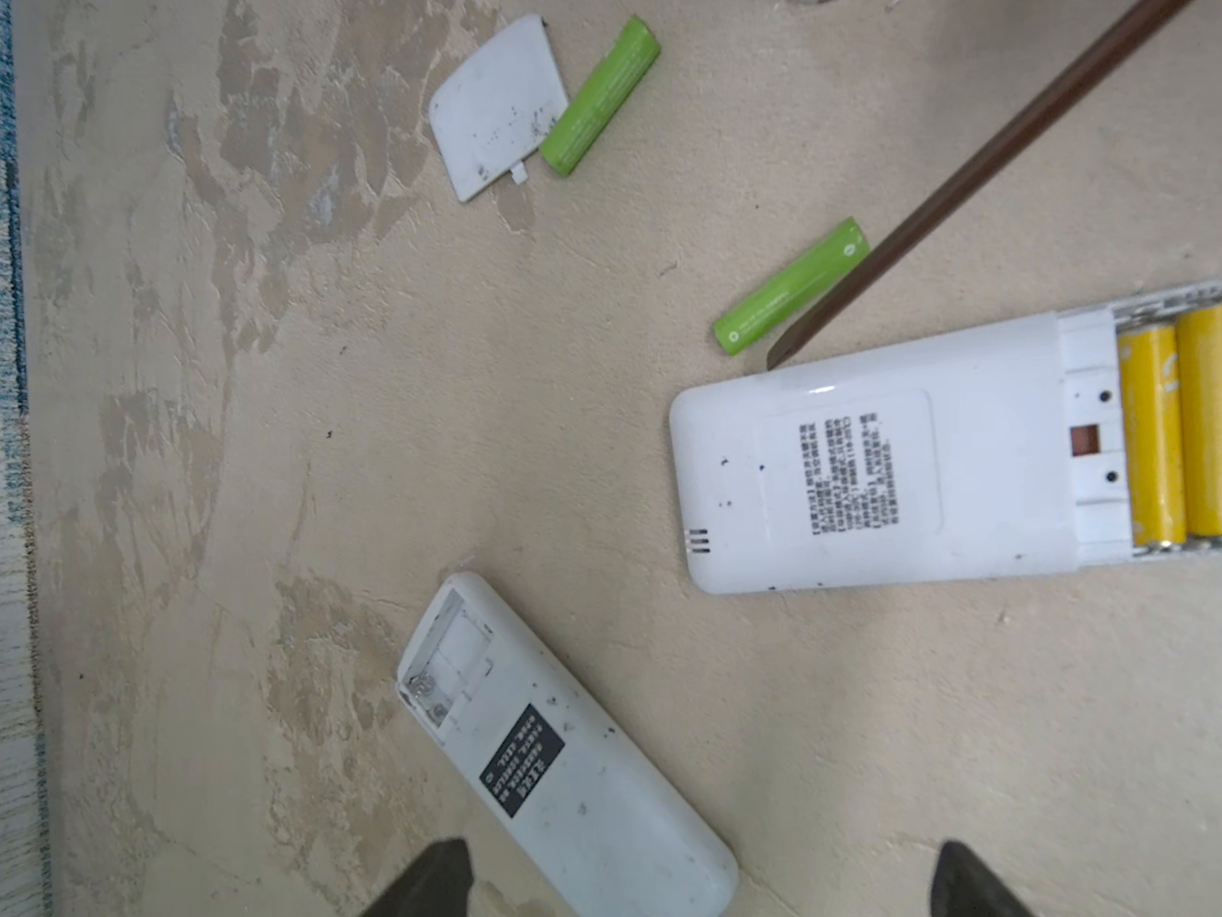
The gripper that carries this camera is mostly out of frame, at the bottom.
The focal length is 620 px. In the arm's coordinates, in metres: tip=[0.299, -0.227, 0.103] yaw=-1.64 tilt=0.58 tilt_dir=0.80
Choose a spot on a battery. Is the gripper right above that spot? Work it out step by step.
Battery: at (1211, 330)
Where the gripper would land: (831, 685)
Offset right in the image ≈ 0.076 m
Offset up in the image ≈ 0.082 m
Image right, in the arm's axes = (cos(yaw), sin(yaw)) = (cos(-1.64), sin(-1.64)) = (-0.069, -0.998)
Image up, in the arm's axes = (-sin(yaw), cos(yaw)) = (0.998, -0.069)
Move = offset right × image right + offset up × image up = 0.076 × (-0.069, -0.998) + 0.082 × (0.998, -0.069) = (0.077, -0.082) m
Target = tip + move = (0.299, -0.227) + (0.077, -0.082) = (0.376, -0.309) m
Distance to move = √(0.077² + (-0.082)²) = 0.112 m
Lined up (within 0.02 m)? 0.112 ≥ 0.02, so no
